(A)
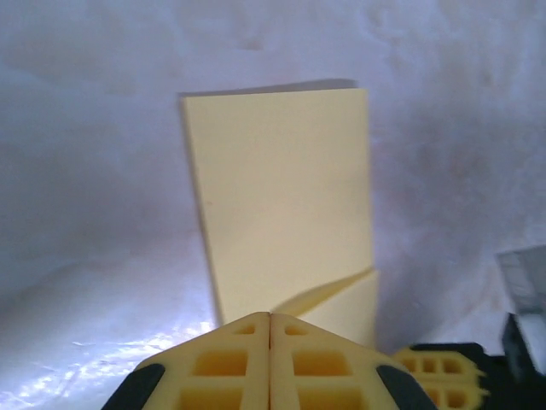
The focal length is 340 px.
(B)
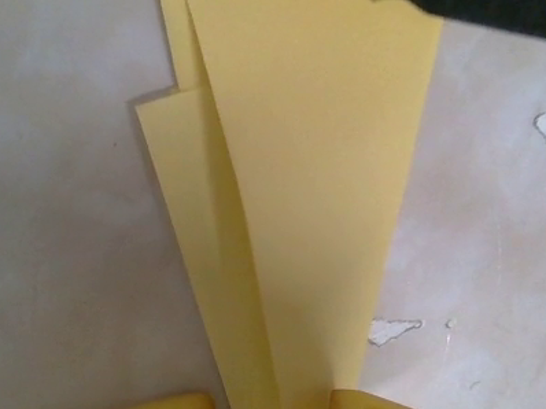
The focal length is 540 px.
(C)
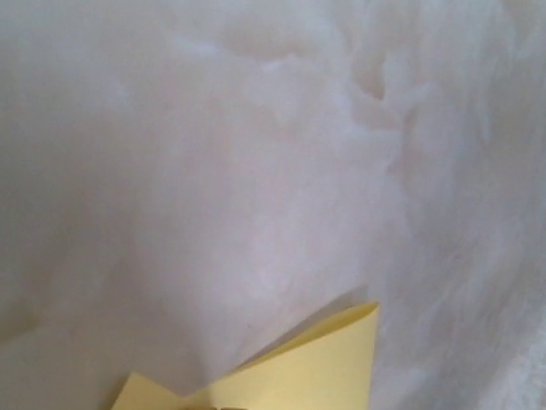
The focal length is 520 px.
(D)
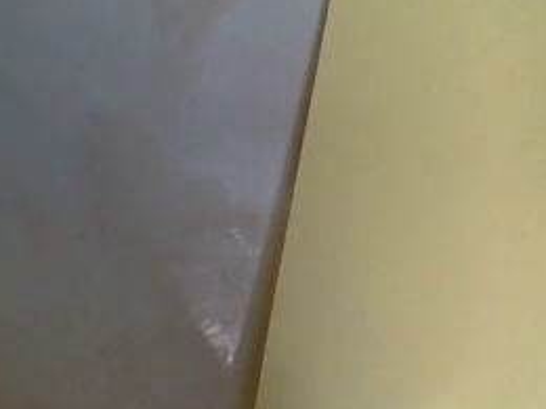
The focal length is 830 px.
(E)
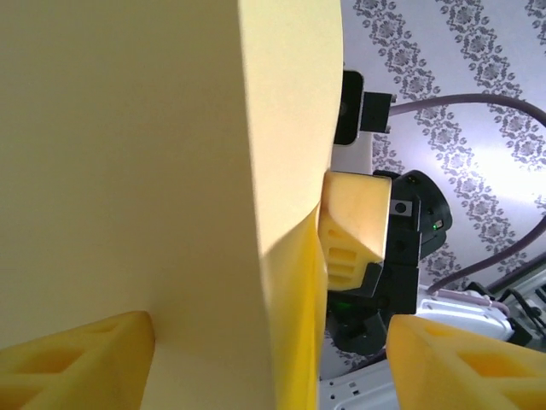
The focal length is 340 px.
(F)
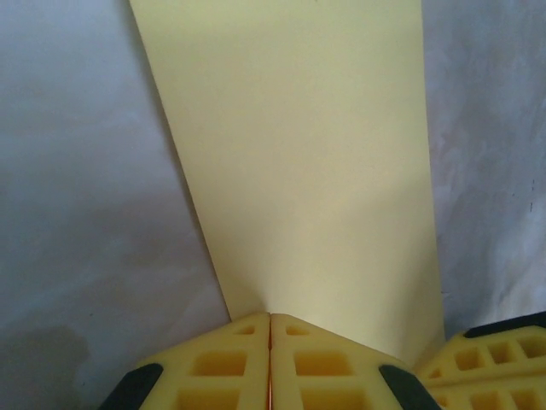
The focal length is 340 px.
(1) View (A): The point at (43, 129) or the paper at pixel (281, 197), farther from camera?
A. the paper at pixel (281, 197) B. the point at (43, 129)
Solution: A
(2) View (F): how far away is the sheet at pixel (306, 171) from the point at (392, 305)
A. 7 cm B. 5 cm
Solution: A
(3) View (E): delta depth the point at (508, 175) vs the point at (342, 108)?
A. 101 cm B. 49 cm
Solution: B
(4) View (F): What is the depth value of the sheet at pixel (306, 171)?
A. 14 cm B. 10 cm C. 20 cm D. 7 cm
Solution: B
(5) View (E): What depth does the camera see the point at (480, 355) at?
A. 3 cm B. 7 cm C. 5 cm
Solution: B
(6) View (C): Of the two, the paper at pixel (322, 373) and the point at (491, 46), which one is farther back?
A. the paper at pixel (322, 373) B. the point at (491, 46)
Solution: B
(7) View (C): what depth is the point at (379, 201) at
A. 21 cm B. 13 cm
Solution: B
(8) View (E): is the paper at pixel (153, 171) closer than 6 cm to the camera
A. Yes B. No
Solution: B
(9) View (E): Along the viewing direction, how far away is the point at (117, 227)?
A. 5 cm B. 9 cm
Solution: B
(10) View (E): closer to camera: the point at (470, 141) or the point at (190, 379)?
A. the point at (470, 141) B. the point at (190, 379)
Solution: B
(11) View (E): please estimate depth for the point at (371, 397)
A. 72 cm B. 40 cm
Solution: B
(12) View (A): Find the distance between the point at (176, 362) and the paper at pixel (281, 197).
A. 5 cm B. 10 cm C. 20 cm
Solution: B
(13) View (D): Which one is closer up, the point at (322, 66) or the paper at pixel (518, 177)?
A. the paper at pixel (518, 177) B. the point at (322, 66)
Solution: B
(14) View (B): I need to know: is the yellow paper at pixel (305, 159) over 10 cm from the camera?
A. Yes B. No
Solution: B
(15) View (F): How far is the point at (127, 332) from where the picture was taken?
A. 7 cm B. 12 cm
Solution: A
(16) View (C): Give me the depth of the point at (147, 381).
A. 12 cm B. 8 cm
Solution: B
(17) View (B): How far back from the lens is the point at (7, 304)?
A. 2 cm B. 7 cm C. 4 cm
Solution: B
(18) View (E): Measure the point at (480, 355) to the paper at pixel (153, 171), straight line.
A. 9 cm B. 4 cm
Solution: A
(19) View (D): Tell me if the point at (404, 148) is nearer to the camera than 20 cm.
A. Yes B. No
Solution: A
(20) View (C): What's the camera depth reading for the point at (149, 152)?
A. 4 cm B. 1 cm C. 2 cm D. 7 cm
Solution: D
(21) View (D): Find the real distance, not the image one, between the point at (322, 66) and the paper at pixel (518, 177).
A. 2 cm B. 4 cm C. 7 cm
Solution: B
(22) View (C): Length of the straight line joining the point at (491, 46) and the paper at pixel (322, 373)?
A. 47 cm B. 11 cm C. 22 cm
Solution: B
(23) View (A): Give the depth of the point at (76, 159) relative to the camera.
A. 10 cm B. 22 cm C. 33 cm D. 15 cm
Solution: A
